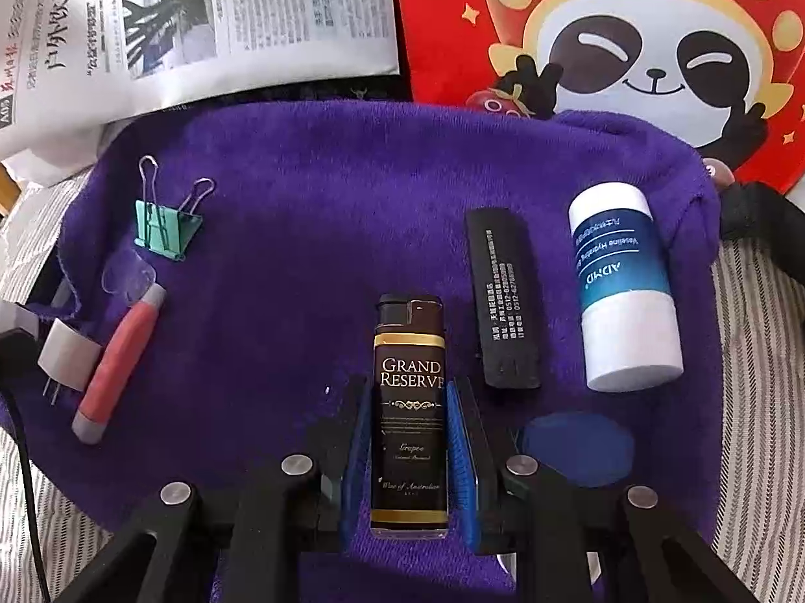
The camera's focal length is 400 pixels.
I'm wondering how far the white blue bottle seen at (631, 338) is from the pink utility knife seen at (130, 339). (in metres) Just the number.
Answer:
0.206
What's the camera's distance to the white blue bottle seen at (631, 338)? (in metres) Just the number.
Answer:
0.111
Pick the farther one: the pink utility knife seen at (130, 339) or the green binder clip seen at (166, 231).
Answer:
green binder clip
